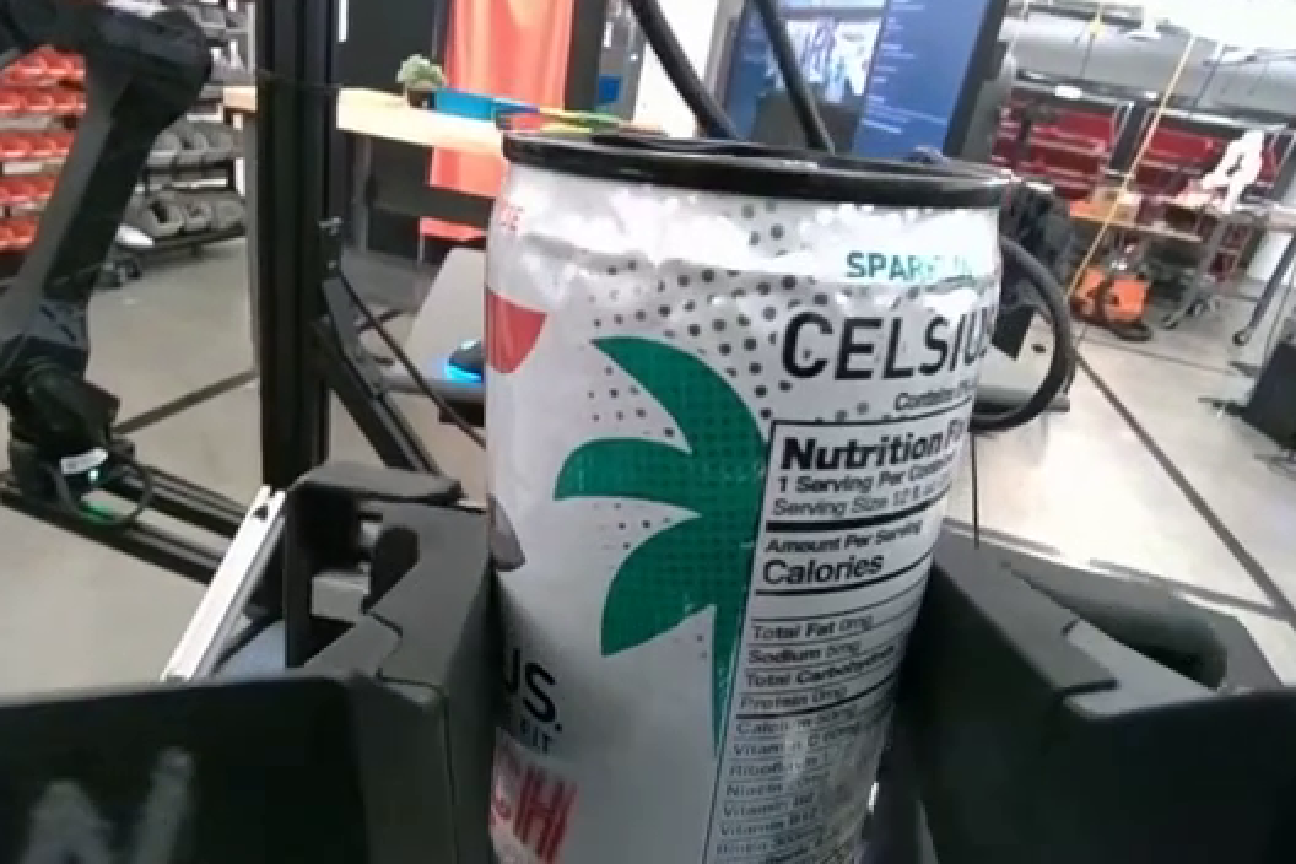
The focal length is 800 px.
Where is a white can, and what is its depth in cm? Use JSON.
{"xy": [742, 300], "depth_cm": 7.0}
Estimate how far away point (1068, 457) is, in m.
3.346
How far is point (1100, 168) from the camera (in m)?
4.936
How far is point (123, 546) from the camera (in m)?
0.615
